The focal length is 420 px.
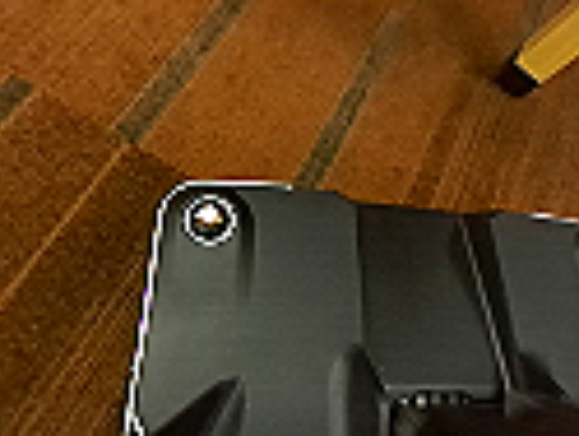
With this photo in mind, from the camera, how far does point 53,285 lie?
2.158 ft

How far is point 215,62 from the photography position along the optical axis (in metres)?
0.838

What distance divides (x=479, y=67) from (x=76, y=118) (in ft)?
2.937

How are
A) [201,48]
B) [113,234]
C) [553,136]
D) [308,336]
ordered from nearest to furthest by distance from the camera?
[308,336], [113,234], [201,48], [553,136]

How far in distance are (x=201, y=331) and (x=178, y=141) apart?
0.449 m

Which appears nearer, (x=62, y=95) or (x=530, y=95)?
(x=62, y=95)

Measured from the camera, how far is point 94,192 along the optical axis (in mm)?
710

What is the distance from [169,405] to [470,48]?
102.8 cm

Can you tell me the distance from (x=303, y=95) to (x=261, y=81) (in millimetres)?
89

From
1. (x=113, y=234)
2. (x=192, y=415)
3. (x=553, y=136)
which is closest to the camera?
(x=192, y=415)

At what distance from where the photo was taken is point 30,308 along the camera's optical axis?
644mm

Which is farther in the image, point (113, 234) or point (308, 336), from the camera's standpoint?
point (113, 234)

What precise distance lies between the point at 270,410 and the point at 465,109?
832 millimetres

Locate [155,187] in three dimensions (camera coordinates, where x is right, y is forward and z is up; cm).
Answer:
(-23.0, 73.3, 5.2)

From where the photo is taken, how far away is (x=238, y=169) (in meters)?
0.780

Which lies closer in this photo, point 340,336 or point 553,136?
point 340,336

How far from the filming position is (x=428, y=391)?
17.64 inches

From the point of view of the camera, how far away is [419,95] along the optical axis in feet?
3.074

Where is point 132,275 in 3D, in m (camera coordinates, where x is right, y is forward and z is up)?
(-0.251, 0.683, -0.093)

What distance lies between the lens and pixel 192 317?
0.420m

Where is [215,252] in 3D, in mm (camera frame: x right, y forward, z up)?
(-77, 444, -37)

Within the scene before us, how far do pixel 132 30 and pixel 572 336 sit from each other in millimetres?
880

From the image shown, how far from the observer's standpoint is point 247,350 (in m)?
0.415
